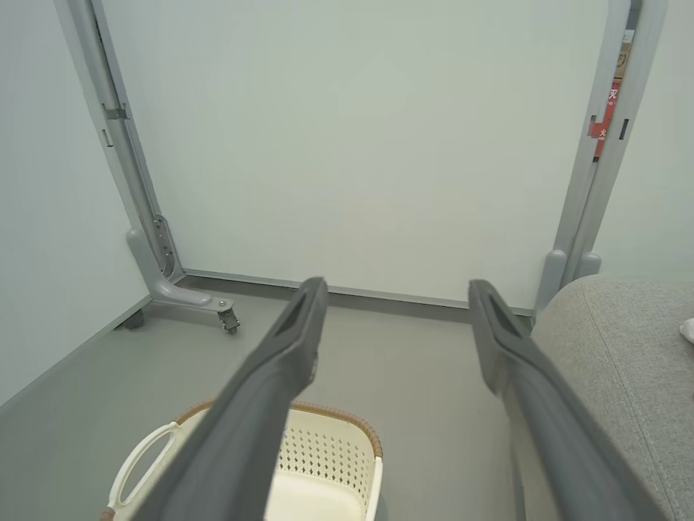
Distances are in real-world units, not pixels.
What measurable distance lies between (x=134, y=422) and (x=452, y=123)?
32.24 inches

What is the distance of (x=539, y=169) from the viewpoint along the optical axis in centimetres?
63.4

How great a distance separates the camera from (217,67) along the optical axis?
2.399 ft

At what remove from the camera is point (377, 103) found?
670 millimetres

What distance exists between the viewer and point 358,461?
0.50 m

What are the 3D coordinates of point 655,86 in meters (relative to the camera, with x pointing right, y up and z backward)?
(0.504, 0.286, -0.517)

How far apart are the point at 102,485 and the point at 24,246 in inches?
16.51

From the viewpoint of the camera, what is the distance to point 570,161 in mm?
612

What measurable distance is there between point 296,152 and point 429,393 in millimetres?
567

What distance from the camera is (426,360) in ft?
2.52

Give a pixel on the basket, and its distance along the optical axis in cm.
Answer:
(327, 459), 53.0 cm

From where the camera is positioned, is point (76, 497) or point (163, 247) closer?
point (76, 497)

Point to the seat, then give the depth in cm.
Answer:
(616,376), 29.9 cm

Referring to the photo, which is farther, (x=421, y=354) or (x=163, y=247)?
(x=163, y=247)

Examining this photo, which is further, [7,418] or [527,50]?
[7,418]

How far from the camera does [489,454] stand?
57.0 centimetres

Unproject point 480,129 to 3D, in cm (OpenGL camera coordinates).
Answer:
(24.8, 24.5, -63.6)

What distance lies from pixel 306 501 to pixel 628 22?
897 mm

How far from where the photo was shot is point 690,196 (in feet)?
1.86
